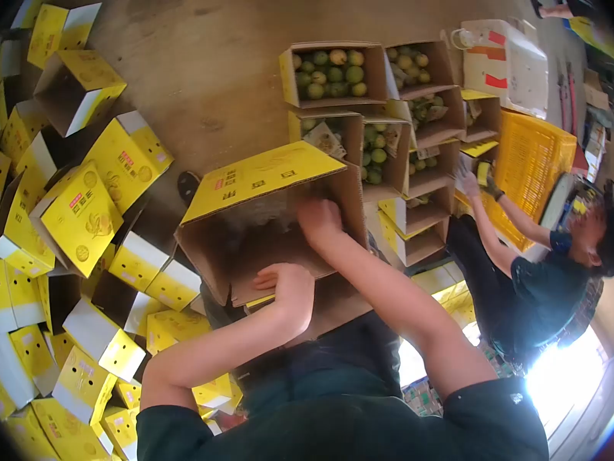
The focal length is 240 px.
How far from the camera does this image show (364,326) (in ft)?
1.715

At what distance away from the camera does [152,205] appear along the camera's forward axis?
770 mm

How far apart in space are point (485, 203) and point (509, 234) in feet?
0.709

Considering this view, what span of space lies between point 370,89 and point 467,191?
541mm

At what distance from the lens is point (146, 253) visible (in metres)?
0.692

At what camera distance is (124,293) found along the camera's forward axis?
0.785 meters

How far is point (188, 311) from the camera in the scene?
93.9 centimetres

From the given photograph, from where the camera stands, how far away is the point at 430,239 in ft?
3.685

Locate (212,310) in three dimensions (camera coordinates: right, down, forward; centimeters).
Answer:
(-23.1, 19.7, 52.3)

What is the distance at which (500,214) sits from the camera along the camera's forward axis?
0.903 metres

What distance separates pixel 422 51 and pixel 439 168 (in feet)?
1.690

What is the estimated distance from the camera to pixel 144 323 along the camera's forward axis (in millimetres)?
734

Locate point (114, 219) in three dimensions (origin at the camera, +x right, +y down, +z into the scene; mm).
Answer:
(-672, -34, 617)

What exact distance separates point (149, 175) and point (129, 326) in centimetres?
57.2

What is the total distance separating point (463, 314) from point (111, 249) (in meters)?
2.197

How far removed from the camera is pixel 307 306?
1.091 ft

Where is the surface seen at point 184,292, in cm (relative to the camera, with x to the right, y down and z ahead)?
(-49.2, 25.1, 83.1)

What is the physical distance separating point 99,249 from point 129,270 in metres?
0.160
